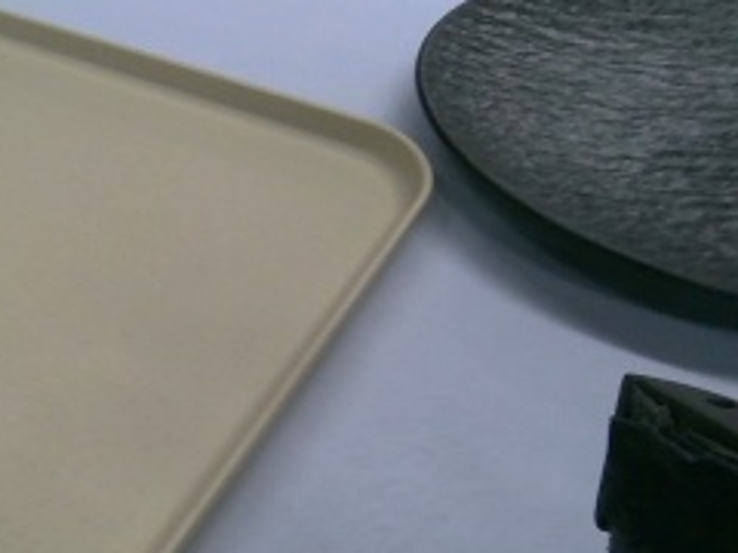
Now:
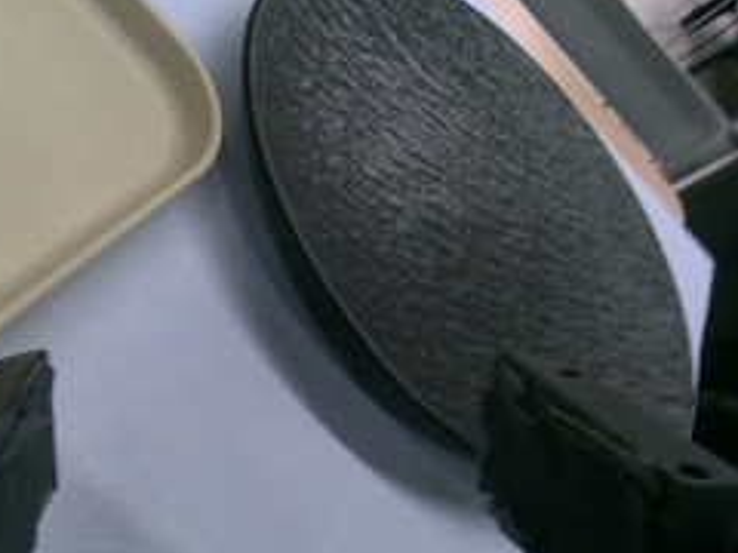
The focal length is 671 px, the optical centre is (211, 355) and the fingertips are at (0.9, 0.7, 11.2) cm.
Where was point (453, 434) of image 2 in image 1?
out of view
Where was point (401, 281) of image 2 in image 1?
[654, 208]
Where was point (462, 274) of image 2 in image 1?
[726, 180]
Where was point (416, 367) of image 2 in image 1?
[703, 264]
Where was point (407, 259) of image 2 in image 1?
[653, 191]
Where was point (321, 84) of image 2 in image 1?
[500, 97]
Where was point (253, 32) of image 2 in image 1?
[423, 88]
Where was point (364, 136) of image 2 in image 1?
[560, 117]
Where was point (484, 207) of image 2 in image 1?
[725, 116]
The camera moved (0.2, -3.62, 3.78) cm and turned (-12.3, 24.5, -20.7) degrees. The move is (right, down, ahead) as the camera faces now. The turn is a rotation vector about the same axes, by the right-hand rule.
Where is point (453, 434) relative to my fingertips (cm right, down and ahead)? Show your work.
In image 1: out of view, so can't triangulate
Depth by eye ~ 17.1 cm
Right of the camera = (x - centre x) * depth / focal length = (453 - 211) * 17.1 / 671 = 6.2 cm
Down from the camera = (y - centre y) * depth / focal length = (434 - 355) * 17.1 / 671 = 2.0 cm
Offset = (right, down, depth) - fingertips = (6.2, 2.0, 17.1) - (0.9, 0.7, 11.2) = (5.3, 1.3, 5.9) cm
Between the fingers? no
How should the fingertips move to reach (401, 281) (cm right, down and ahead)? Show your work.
In image 1: (654, 208)
Lens distortion: small
With the camera's turn undone = (654, 208) rotated by (12.3, -24.5, 20.7) degrees = (374, 191)
Parallax in y = 191 - 281 = -90 px
Pixels from centre = 191 - 355 = -164 px
Depth = (focal length * move down - pixels from centre * move ahead) / parallax = (671 * (-3.62) - (-164) * 3.78) / (-90) = (-2429.02 - (-619.92)) / (-90) = -1809.1 / (-90) = 20.1 cm
Right of the camera = (x - centre x) * depth / focal length = (401 - 211) * 20.1 / 671 = 5.7 cm
Down from the camera = (y - centre y) * depth / focal length = (281 - 355) * 20.1 / 671 = -2.2 cm
Offset = (right, down, depth) - fingertips = (5.7, -2.2, 20.1) - (0.9, 0.7, 11.2) = (4.8, -2.9, 8.9) cm
Between the fingers? no
